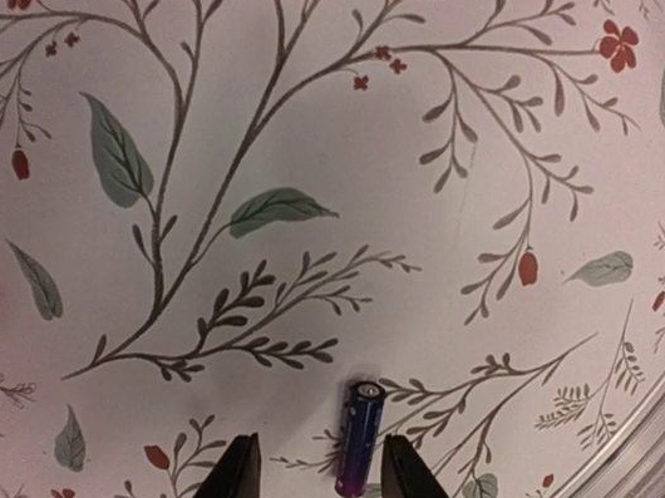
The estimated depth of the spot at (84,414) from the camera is 11.7 centimeters.
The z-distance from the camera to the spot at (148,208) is 10.2 centimeters.
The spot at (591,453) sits 15.0 centimeters from the camera.
